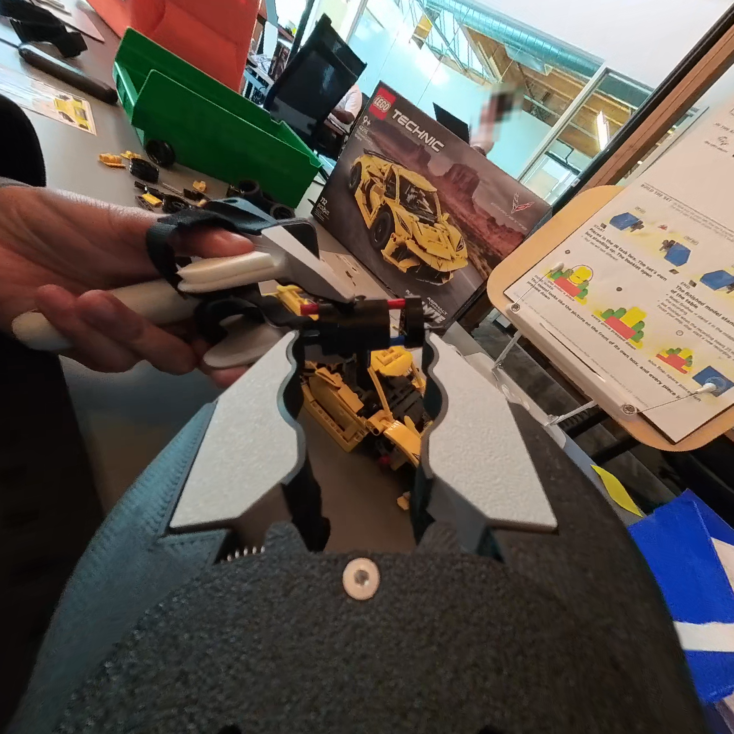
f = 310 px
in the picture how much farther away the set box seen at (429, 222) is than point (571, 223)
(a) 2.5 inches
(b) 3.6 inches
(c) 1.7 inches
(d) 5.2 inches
(b)
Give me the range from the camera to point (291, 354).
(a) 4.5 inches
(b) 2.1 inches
(a)
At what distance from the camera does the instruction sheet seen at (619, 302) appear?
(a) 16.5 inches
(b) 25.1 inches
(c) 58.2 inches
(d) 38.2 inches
(a)
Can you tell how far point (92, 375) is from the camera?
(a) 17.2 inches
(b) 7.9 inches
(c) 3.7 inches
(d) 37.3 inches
(b)
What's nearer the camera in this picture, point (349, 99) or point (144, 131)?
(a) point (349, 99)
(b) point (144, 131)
(b)
